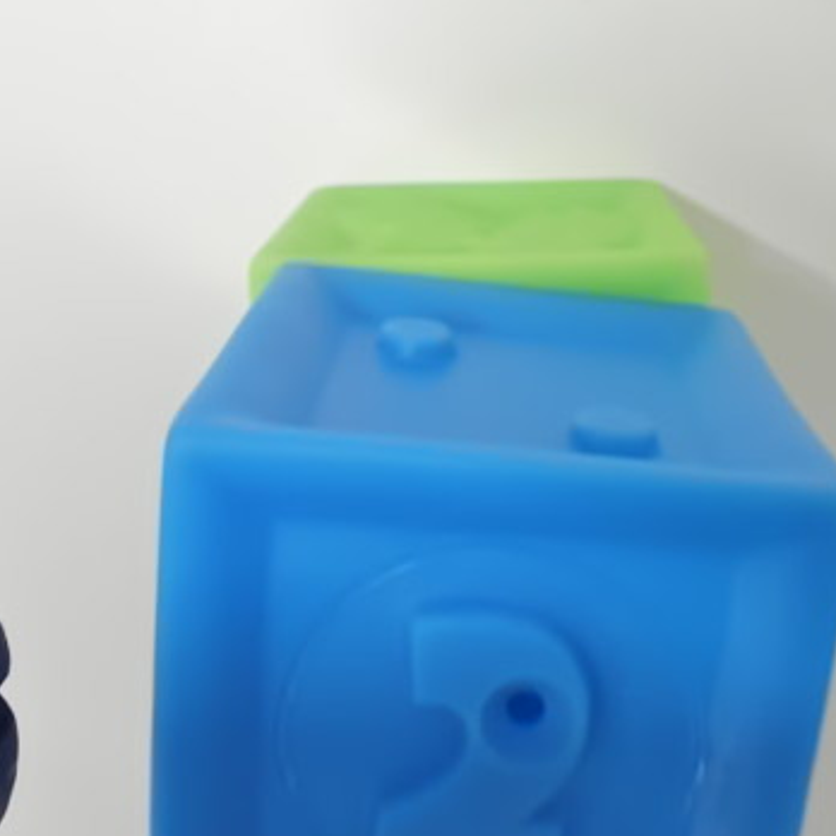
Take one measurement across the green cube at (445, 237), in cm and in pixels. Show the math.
Real size ~ 5.4 cm
Edge pixels: (278, 234), (698, 242)
Size in pixels = sqrt((698 - 278)**2 + (242 - 234)**2) = 420 px
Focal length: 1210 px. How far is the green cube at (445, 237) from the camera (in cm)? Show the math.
Depth = focal length * real size / size in pixels = 1210 * 5.4 / 420 = 15.6 cm
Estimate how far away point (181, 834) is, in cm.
9.8
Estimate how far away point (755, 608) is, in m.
0.096
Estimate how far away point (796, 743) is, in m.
0.099
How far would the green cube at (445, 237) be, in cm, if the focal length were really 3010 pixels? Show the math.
Depth = focal length * real size / size in pixels = 3010 * 5.4 / 420 = 38.7 cm
